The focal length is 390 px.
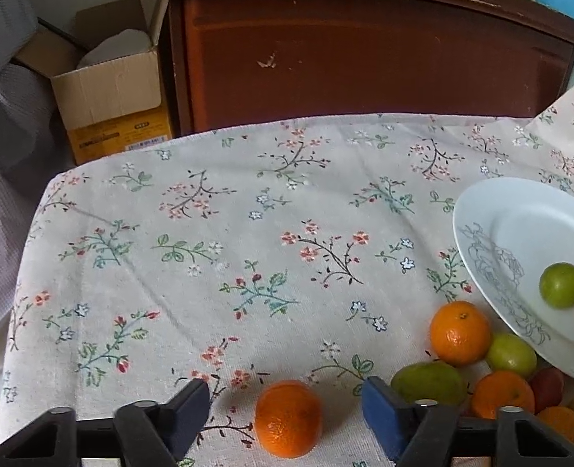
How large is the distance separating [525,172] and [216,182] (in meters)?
0.282

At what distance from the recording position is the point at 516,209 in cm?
27.7

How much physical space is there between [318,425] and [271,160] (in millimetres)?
220

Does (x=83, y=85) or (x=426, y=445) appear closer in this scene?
(x=426, y=445)

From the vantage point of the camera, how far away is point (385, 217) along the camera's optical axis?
0.261m

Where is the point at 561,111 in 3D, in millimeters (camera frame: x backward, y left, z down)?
(-363, -322, -159)

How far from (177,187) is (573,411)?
11.44 inches

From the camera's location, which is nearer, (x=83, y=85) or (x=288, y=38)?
(x=288, y=38)

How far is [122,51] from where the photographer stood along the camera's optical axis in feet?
1.627

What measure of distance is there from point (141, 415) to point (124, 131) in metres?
0.416

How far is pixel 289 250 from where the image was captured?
239 mm

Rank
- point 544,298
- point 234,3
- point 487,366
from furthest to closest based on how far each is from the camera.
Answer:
point 234,3
point 544,298
point 487,366

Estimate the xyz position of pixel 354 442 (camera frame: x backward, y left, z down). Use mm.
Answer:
(-151, -30, 91)

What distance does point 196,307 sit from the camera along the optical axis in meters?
0.205

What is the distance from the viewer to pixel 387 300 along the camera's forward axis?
0.211m

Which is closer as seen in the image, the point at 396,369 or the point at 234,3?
the point at 396,369

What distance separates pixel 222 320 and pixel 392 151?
0.694 feet

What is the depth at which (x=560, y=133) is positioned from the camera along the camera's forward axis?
0.379 meters

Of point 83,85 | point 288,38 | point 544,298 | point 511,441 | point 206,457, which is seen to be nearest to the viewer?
point 511,441

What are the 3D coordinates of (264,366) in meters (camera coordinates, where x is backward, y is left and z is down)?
(-0.179, 0.011, 0.064)

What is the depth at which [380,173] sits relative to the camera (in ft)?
1.007

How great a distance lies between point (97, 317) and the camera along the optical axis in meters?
0.195

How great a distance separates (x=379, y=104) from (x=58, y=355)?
336 mm
